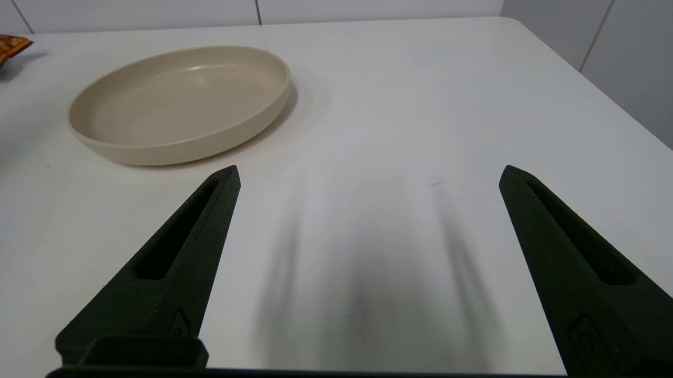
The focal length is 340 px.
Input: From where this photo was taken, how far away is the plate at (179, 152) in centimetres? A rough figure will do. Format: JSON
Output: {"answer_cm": 26}
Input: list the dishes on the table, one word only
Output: Plate
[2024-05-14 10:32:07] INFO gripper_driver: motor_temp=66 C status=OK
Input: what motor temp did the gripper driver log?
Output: 66 C
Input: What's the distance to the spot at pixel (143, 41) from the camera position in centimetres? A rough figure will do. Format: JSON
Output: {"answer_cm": 48}
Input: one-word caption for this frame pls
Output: Tabletop
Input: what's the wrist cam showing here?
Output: An open black gripper over a white table, with a shallow beige dish at the upper left and part of an orange-brown item at the left edge.
